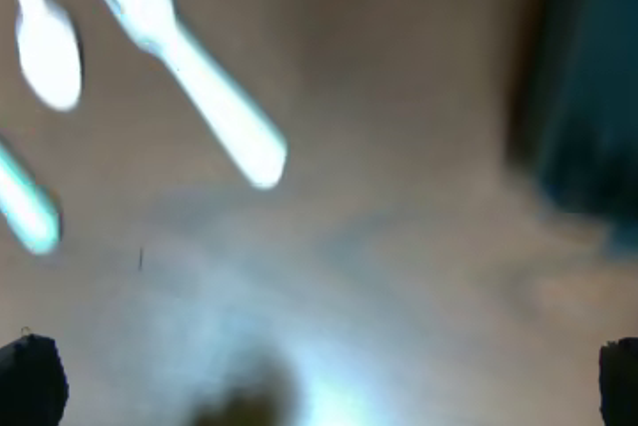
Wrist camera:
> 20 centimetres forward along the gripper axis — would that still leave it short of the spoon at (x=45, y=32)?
Yes.
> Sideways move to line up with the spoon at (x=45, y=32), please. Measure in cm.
Left 16.6 centimetres.
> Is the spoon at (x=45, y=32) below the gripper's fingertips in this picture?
No.
